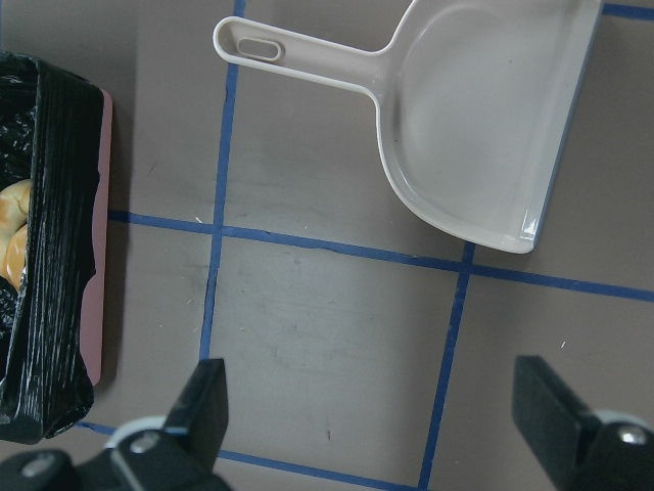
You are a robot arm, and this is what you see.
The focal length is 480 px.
Seen from the camera, the surface at (463, 167) lies at a depth of 43cm.
Between the surface at (81, 188) and the surface at (370, 144), the distance is 25cm.
In camera coordinates, the surface at (554, 332) has a depth of 45cm.
The 3D distance between the surface at (463, 167) and the surface at (639, 183) comes to 15cm.
The camera sees the surface at (81, 188) at a depth of 41cm.
